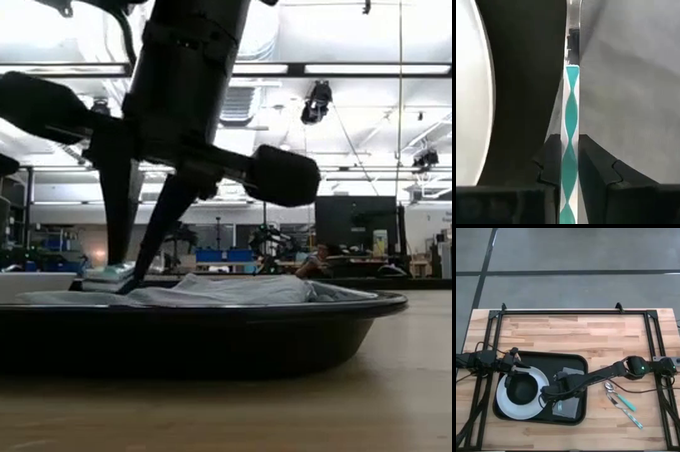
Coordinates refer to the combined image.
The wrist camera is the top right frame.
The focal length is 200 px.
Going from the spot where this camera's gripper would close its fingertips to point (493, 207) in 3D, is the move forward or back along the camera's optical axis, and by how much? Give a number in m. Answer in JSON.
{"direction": "back", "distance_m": 0.077}

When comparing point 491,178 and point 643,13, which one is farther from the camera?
point 491,178

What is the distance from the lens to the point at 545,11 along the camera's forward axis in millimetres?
118

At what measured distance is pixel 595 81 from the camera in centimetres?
11.6

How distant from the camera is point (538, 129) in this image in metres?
0.13

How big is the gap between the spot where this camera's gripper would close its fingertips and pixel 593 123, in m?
0.02

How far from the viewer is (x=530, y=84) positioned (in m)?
0.13

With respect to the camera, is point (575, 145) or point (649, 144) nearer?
point (575, 145)

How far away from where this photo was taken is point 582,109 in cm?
12.3

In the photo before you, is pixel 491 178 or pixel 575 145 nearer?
pixel 575 145

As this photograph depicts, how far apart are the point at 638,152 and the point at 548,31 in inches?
3.53

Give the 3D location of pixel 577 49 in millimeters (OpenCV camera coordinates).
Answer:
(5, -33, 108)

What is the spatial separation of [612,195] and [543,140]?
0.08m

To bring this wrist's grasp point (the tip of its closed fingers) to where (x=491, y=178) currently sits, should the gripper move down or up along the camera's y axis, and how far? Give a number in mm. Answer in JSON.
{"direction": "down", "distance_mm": 32}

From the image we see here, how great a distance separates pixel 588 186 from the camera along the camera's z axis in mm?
82

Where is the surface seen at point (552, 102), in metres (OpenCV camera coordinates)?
(-0.010, -0.006, 0.126)

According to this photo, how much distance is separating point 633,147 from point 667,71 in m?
0.05

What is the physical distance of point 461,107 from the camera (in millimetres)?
130

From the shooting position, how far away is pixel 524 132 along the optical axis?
0.438 ft

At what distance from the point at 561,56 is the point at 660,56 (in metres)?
0.05

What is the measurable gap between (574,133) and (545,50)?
54mm

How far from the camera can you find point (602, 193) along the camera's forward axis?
0.07 metres

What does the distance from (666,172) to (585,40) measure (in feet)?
0.30

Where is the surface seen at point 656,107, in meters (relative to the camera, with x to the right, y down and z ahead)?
(0.050, -0.002, 0.118)

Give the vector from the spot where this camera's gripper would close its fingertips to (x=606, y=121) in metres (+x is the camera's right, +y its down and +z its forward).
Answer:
(0.021, -0.012, 0.013)
